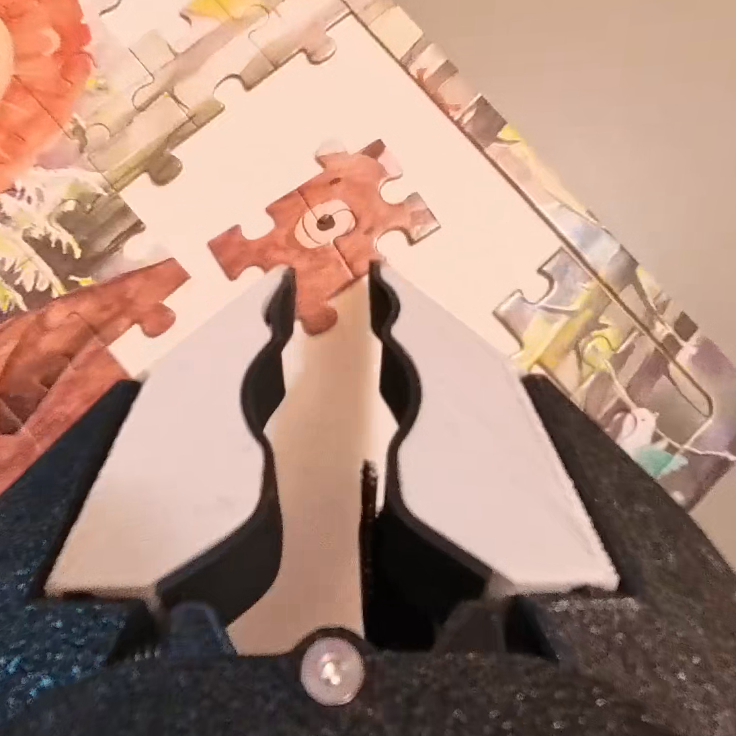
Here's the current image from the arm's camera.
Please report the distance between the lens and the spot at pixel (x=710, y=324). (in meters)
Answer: about 0.176 meters
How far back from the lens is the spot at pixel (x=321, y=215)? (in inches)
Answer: about 6.4 inches
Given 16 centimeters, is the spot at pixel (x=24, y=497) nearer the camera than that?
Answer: yes
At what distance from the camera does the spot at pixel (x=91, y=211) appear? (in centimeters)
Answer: about 15.3 centimeters
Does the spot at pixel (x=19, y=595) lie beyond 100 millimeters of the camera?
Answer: no
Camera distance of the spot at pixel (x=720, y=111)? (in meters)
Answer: about 0.179 meters
